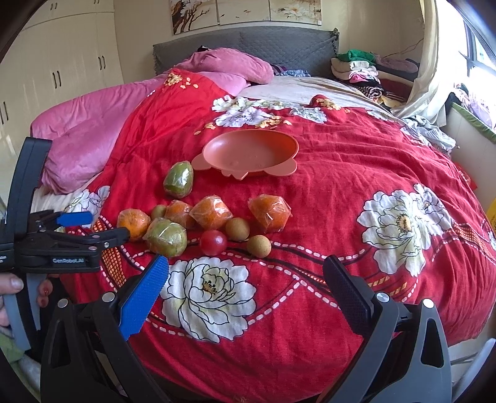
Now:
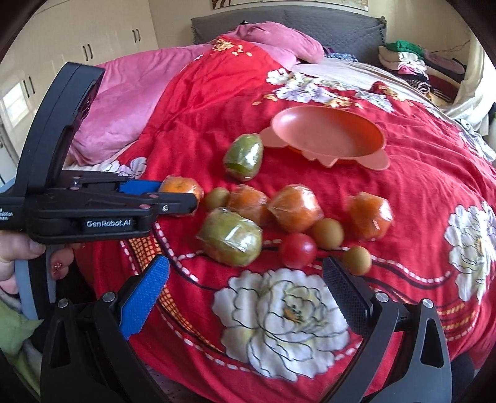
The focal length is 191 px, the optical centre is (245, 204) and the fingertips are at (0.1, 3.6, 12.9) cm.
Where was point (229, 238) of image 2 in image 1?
[161, 235]
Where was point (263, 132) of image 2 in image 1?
[195, 159]
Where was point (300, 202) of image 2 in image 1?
[210, 207]
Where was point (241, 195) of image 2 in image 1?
[172, 207]
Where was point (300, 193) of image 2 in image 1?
[211, 201]
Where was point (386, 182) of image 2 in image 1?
[293, 184]
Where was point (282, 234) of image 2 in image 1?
[202, 232]
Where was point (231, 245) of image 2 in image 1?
[163, 240]
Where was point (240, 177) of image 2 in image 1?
[176, 195]
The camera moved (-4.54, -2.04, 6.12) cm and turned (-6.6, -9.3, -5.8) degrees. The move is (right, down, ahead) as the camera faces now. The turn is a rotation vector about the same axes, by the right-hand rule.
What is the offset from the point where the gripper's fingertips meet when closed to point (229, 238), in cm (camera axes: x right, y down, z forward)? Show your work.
In image 1: (161, 235)
Lens distortion: too large to triangulate
Depth: about 13.2 cm
Right of the camera = (x - centre x) * depth / focal length = (229 - 245) * 13.2 / 191 = -1.1 cm
Down from the camera = (y - centre y) * depth / focal length = (238 - 204) * 13.2 / 191 = 2.3 cm
From the fingertips = (right, down, depth) - fingertips = (-1.1, 2.3, 13.2) - (0.1, 3.6, 12.9) = (-1.2, -1.3, 0.3) cm
Between the fingers? maybe
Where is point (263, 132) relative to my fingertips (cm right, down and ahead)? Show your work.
In image 1: (195, 159)
Lens distortion: too large to triangulate
Depth: about 23.0 cm
Right of the camera: about 2.2 cm
Down from the camera: about -9.1 cm
From the fingertips = (right, down, depth) - fingertips = (2.2, -9.1, 23.0) - (0.1, 3.6, 12.9) = (2.1, -12.7, 10.1) cm
Between the fingers? no
